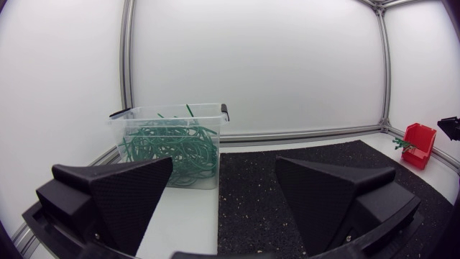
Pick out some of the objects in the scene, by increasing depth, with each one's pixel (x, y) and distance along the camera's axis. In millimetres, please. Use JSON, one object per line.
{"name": "black speckled mat", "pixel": [255, 216], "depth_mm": 249}
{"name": "clear plastic bin", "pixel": [190, 134], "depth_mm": 306}

